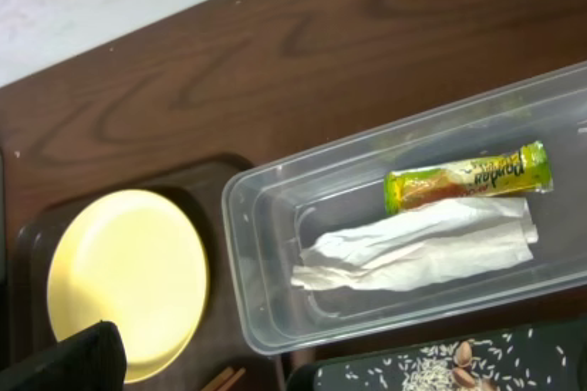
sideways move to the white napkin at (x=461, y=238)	8.8 centimetres to the right
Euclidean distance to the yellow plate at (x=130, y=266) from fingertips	43.9 centimetres
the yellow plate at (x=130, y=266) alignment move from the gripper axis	22.4 centimetres to the left, then 19.1 centimetres down
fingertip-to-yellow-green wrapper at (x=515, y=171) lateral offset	13.2 centimetres to the right
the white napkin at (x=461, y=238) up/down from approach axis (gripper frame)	10.7 centimetres down
